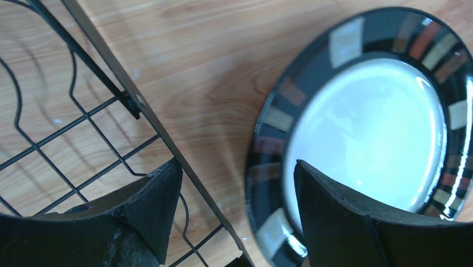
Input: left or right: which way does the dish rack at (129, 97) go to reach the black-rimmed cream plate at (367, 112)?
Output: right
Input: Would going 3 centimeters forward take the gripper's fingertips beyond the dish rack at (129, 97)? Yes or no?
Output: no
